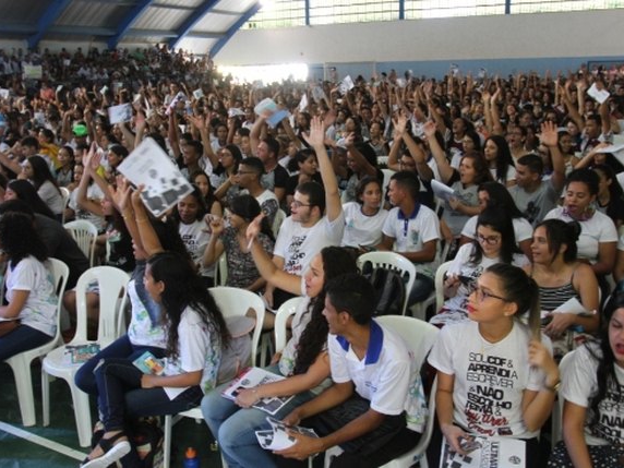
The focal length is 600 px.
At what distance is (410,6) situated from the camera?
22637 mm

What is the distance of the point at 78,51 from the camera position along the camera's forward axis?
19.0m

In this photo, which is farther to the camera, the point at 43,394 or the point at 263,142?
the point at 263,142

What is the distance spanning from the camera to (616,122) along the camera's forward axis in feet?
25.9

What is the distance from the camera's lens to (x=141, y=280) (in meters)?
3.00

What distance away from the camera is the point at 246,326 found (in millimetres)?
2849

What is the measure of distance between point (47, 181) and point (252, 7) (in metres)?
22.6

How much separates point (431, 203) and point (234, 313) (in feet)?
8.34

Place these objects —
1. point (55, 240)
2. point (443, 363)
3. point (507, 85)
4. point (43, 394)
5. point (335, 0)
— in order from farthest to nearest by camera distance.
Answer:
point (335, 0), point (507, 85), point (55, 240), point (43, 394), point (443, 363)

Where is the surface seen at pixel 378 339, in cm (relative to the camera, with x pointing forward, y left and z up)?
(223, -24, -39)

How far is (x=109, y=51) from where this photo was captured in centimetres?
2110

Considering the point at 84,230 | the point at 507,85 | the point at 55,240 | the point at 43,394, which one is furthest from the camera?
the point at 507,85

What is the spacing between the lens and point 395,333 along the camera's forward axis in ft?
7.61

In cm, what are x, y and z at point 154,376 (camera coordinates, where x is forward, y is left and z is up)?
(267, 70, -64)

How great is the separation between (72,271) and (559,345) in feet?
9.74

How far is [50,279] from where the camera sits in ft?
10.9

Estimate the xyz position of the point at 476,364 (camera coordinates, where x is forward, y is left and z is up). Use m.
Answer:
(2.21, -0.60, -0.48)

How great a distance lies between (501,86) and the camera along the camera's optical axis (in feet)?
38.6

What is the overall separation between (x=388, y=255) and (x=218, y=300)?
1.08 metres

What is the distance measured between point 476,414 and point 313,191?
167 cm

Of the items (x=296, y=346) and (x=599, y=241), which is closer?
(x=296, y=346)

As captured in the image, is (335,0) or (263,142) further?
(335,0)

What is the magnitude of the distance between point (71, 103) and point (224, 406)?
30.5 ft
